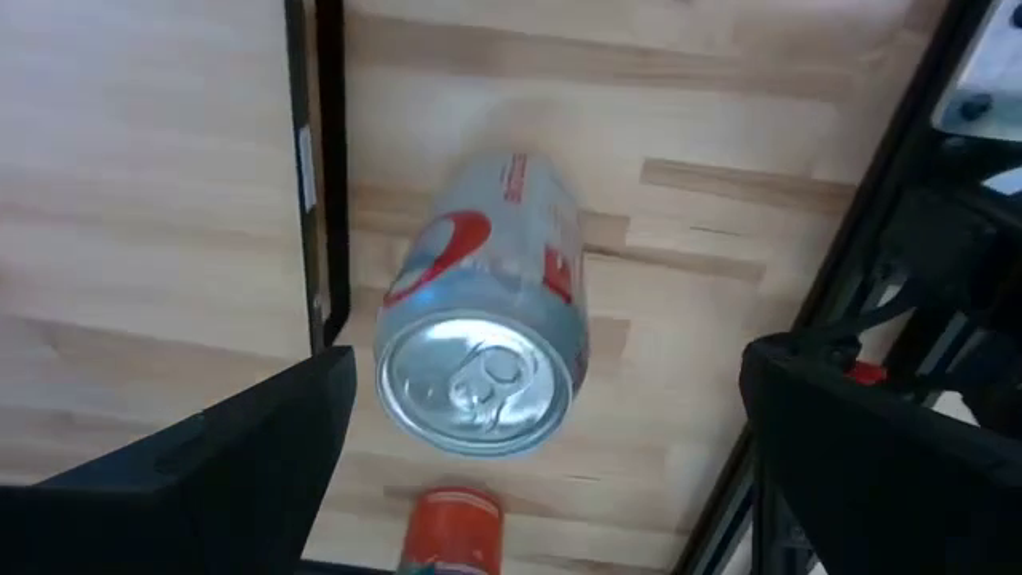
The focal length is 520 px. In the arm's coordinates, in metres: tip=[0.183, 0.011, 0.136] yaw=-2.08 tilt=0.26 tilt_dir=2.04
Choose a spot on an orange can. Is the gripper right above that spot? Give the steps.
Orange can: at (455, 524)
Spot straight below the gripper: (582, 152)
Gap right in the picture ≈ -0.061 m
Gap up in the picture ≈ -0.232 m
Picture right, in the arm's axes = (cos(yaw), sin(yaw)) = (cos(-2.08), sin(-2.08)) = (-0.487, -0.873)
Picture up, in the arm's axes = (-sin(yaw), cos(yaw)) = (0.873, -0.487)
Move = gap right * picture right + gap up * picture up = -0.061 * (-0.487, -0.873) + (-0.232) * (0.873, -0.487) = (-0.173, 0.166) m
New position = tip + move = (0.183, 0.011) + (-0.173, 0.166) = (0.010, 0.177) m
Distance to move = sqrt((-0.173)^2 + 0.166^2) = 0.240 m
Lined up (within 0.02 m)? 0.240 >= 0.02, so no
